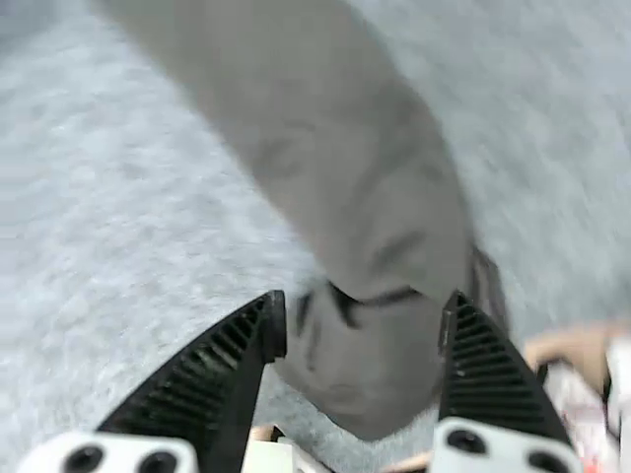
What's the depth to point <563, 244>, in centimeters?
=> ~27.7 cm
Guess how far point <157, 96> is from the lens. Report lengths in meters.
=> ~0.258 m
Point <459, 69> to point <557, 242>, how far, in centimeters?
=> ~12.1 cm
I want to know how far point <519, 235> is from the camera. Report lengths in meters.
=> ~0.275 m
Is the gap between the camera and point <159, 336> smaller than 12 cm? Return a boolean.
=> false
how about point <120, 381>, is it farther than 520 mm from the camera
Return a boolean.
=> false
